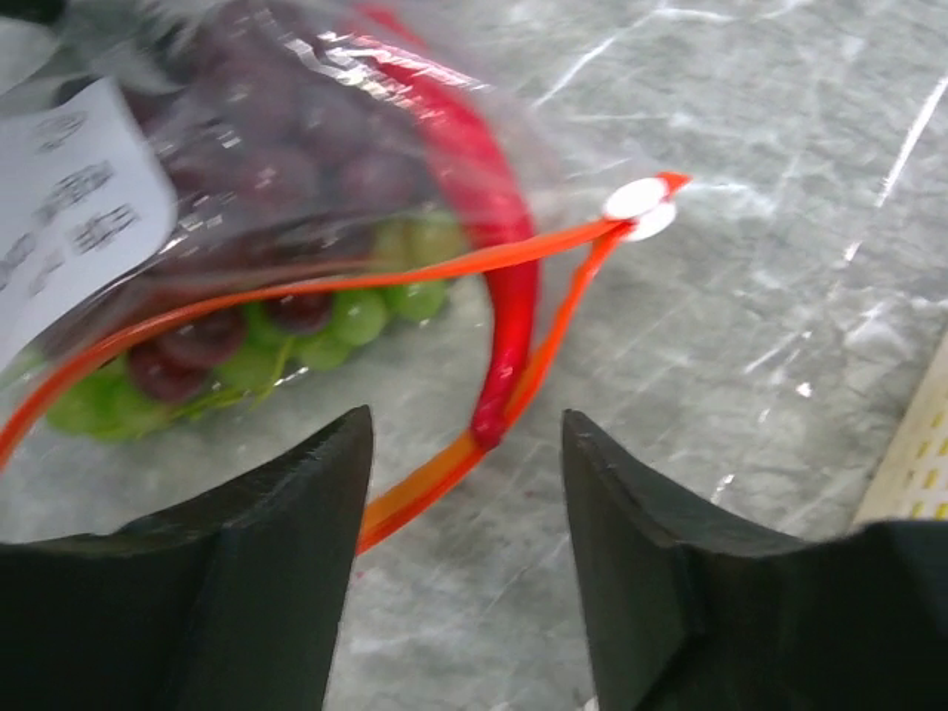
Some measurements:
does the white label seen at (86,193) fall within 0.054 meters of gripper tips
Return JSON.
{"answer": false}

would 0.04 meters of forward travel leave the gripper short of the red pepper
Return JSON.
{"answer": true}

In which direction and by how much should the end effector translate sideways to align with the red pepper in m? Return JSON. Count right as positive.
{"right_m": 0.007}

